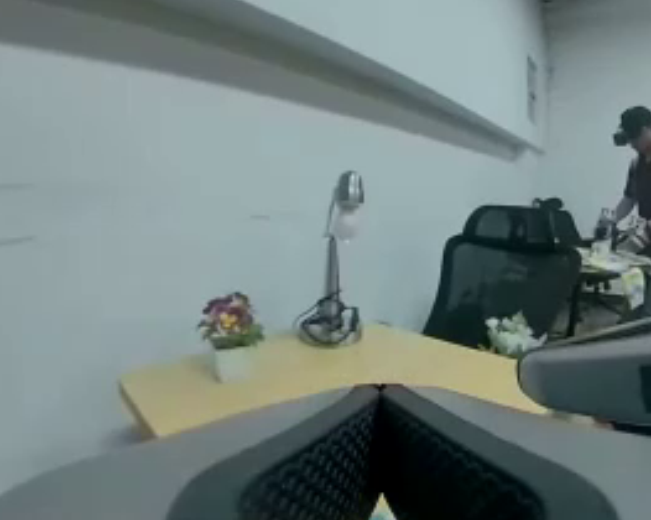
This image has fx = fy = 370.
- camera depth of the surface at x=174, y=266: 0.89 metres
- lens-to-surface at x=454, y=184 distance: 1.98 metres
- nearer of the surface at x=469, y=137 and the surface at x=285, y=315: the surface at x=285, y=315
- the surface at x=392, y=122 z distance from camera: 1.47 metres
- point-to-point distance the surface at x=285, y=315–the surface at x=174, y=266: 0.41 metres
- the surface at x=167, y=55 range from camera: 0.77 metres
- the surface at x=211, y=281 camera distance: 0.97 metres
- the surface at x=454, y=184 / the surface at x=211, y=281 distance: 1.51 metres
